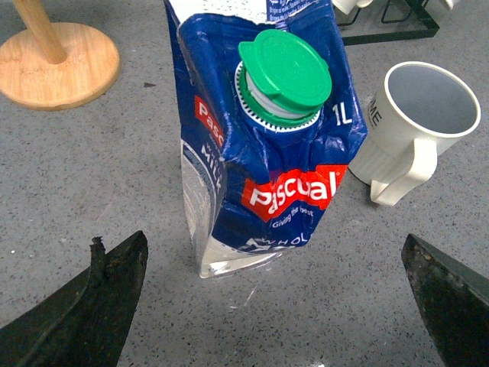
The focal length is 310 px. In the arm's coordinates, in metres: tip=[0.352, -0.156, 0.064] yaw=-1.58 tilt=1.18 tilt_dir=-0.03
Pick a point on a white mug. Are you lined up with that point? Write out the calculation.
White mug: pixel (423, 108)
Going straight down, the gripper lands at: (239, 342)
Error right in the picture ≈ 0.168 m
Error up in the picture ≈ 0.193 m
Picture right, in the arm's axes = (cos(yaw), sin(yaw)) = (cos(-1.58), sin(-1.58)) = (-0.009, -1.000)
Picture up, in the arm's axes = (-sin(yaw), cos(yaw)) = (1.000, -0.009)
Move = error right × picture right + error up × picture up = 0.168 × (-0.009, -1.000) + 0.193 × (1.000, -0.009) = (0.191, -0.170) m
New position = tip + move = (0.352, -0.156) + (0.191, -0.170) = (0.543, -0.326) m
Distance to move = √(0.191² + (-0.170)²) = 0.256 m
Lined up (within 0.02 m)? 0.256 ≥ 0.02, so no
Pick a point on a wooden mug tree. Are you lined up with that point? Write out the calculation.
Wooden mug tree: pixel (56, 65)
Going straight down, the gripper lands at: (239, 342)
Error right in the picture ≈ -0.209 m
Error up in the picture ≈ 0.257 m
Picture right, in the arm's axes = (cos(yaw), sin(yaw)) = (cos(-1.58), sin(-1.58)) = (-0.009, -1.000)
Picture up, in the arm's axes = (-sin(yaw), cos(yaw)) = (1.000, -0.009)
Move = error right × picture right + error up × picture up = -0.209 × (-0.009, -1.000) + 0.257 × (1.000, -0.009) = (0.259, 0.207) m
New position = tip + move = (0.352, -0.156) + (0.259, 0.207) = (0.611, 0.051) m
Distance to move = √(0.259² + 0.207²) = 0.332 m
Lined up (within 0.02 m)? 0.332 ≥ 0.02, so no
